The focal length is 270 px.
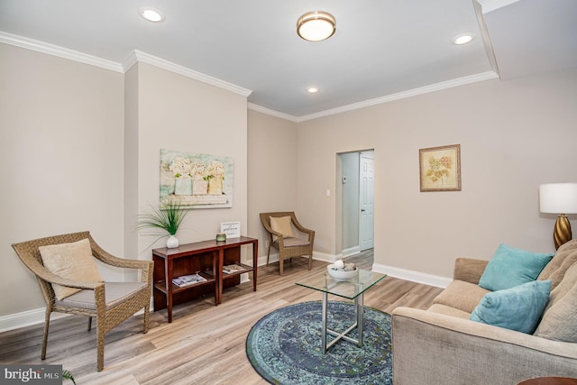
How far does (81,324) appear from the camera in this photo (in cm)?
265

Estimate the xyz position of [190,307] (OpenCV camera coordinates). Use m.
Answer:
(-1.09, 1.29, 3.04)

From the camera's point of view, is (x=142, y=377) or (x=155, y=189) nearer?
(x=142, y=377)

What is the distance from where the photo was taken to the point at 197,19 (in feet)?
7.66

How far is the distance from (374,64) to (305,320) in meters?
2.89

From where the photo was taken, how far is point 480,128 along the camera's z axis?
11.2ft

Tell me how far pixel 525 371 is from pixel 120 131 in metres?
3.85

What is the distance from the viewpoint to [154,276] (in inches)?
116

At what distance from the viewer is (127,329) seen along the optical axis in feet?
8.30

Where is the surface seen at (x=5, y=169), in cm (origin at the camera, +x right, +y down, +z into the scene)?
(-260, -22, 251)

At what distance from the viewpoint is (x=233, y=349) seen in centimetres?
223

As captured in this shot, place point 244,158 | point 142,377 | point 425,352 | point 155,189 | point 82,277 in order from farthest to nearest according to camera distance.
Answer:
point 244,158, point 155,189, point 82,277, point 142,377, point 425,352

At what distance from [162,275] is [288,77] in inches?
111

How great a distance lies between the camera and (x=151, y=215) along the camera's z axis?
3.01m

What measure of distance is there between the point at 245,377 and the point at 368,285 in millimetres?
1156

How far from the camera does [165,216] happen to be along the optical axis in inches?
123

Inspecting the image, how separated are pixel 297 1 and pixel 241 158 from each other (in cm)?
218

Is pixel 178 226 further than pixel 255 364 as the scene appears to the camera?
Yes

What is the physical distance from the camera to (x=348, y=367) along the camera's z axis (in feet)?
6.51

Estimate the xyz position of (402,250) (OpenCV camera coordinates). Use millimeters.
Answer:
(1707, 863, 4082)

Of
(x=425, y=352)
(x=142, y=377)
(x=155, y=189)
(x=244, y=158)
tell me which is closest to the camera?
(x=425, y=352)

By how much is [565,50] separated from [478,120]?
1.02 meters

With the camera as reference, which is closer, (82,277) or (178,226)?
(82,277)
